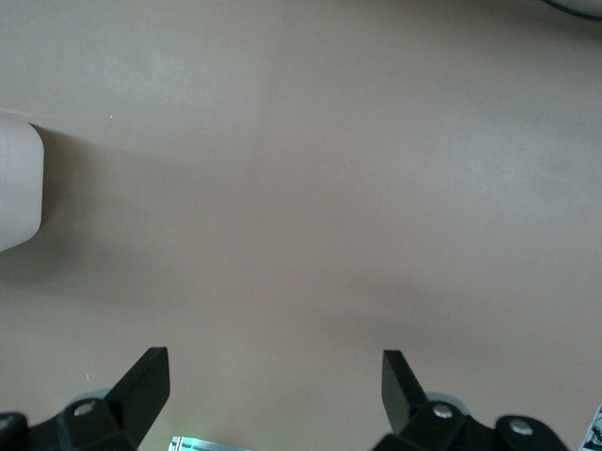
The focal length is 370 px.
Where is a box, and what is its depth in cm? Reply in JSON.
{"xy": [18, 192], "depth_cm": 49.9}
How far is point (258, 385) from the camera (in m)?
0.65
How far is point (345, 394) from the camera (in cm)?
66.3
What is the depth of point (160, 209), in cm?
59.0
